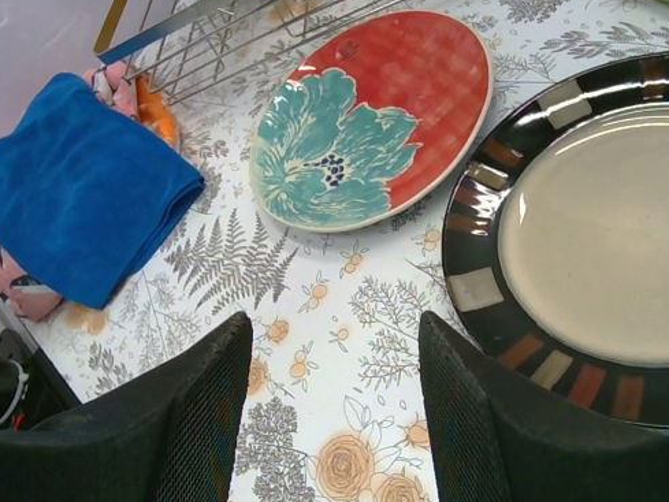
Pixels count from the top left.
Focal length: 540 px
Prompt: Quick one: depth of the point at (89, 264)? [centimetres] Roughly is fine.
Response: roughly 52cm

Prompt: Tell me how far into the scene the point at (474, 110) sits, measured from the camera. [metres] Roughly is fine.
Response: roughly 0.38m

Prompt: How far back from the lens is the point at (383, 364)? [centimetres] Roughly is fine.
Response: roughly 35cm

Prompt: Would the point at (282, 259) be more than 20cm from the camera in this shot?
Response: yep

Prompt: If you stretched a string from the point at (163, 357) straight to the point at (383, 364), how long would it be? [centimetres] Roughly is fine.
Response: roughly 21cm

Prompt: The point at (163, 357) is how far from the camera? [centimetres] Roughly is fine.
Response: roughly 46cm

